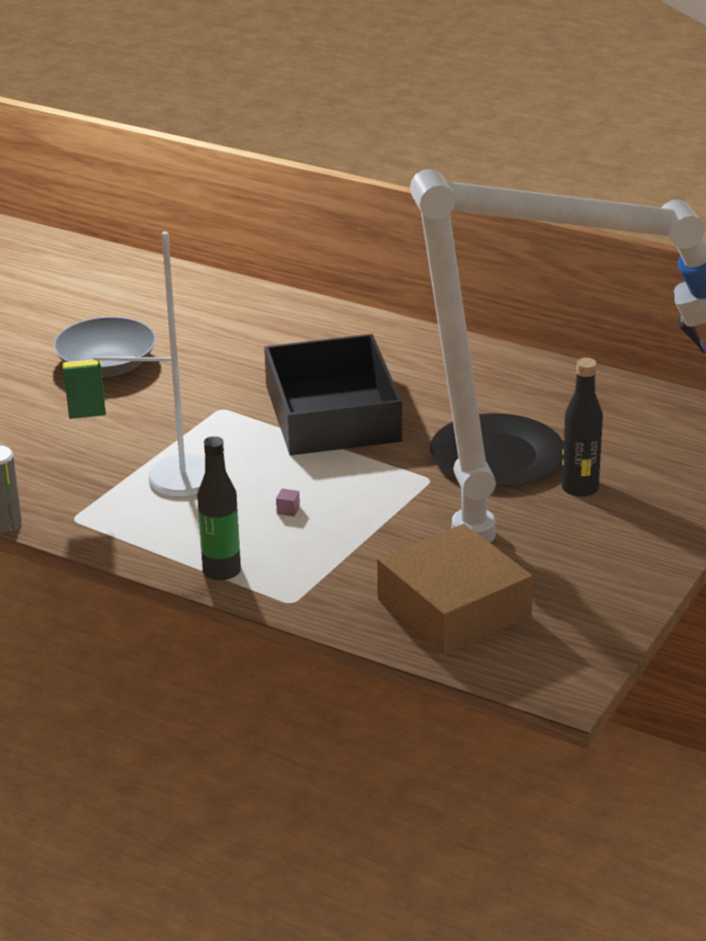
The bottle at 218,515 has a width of 0.06 m.
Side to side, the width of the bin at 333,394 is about 0.21 m.
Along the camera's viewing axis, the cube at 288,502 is 3.27 m out.
